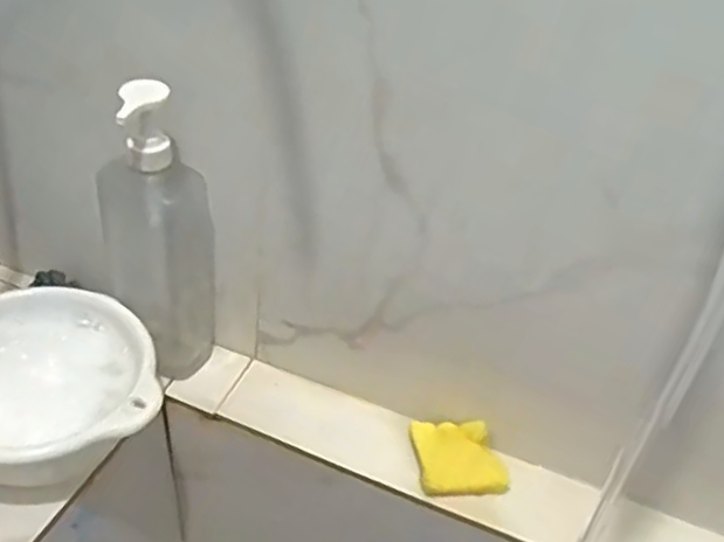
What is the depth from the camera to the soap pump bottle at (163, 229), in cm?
69.4
